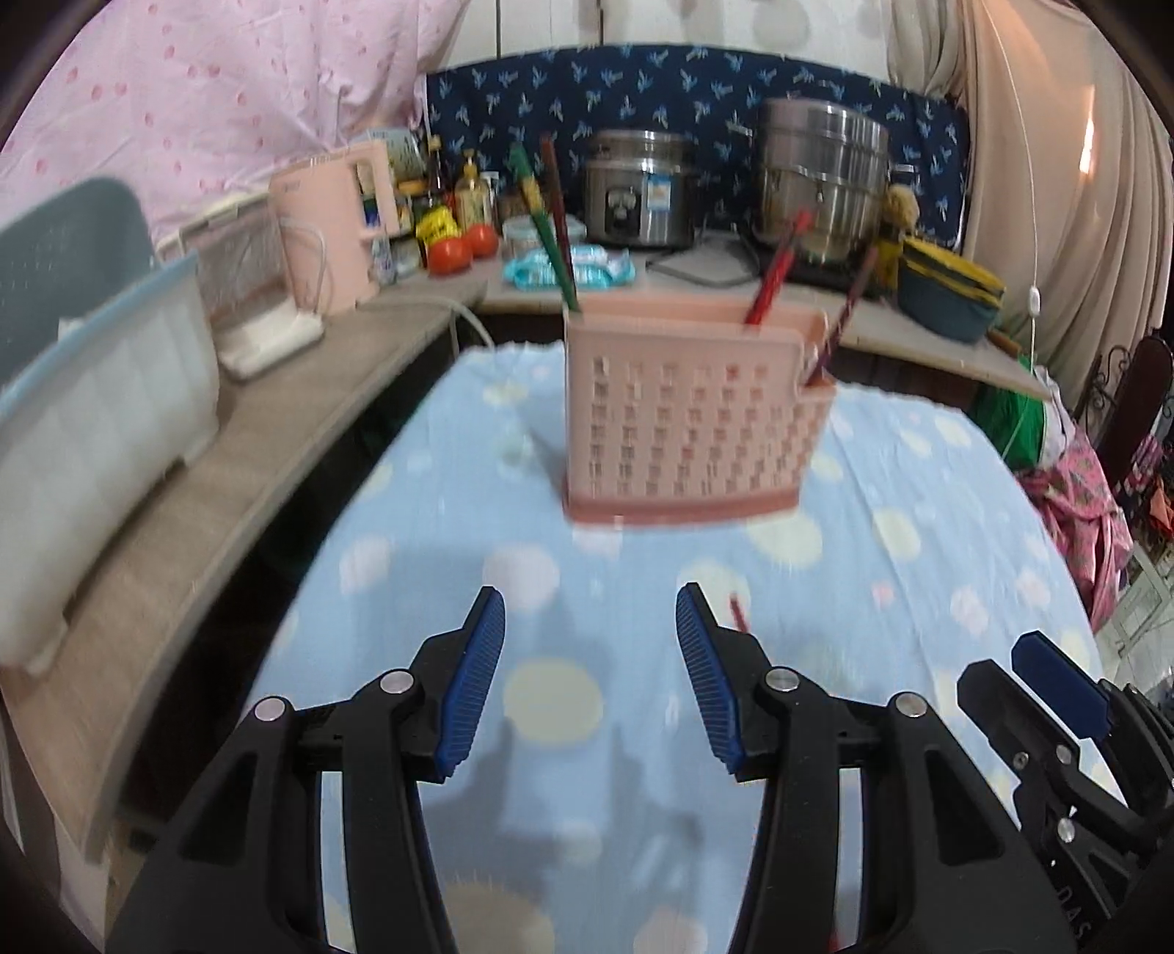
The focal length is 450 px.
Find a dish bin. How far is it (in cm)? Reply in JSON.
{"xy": [690, 415], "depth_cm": 26.7}
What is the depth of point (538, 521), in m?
0.315
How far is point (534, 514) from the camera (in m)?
0.320
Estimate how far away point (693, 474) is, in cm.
29.2
